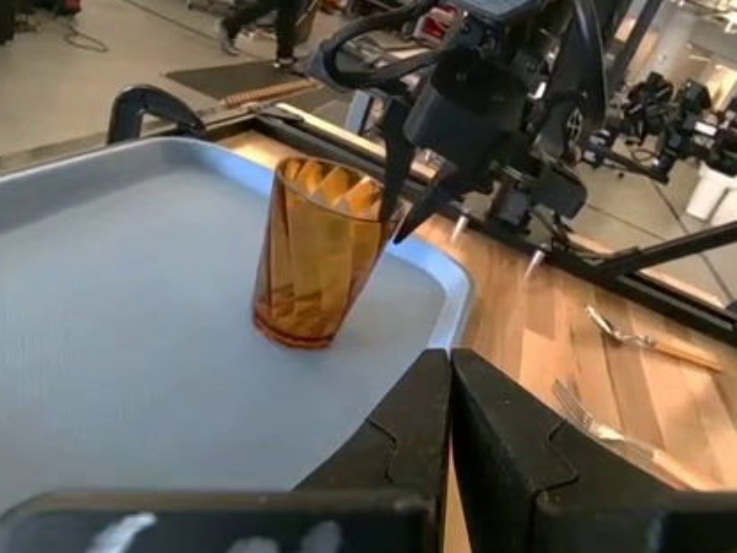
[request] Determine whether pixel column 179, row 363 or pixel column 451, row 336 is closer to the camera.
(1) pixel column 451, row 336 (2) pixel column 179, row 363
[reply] (2) pixel column 179, row 363
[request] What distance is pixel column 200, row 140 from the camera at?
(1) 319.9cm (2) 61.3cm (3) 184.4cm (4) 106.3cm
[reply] (2) 61.3cm
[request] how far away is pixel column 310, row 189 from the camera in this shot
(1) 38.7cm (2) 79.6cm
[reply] (1) 38.7cm
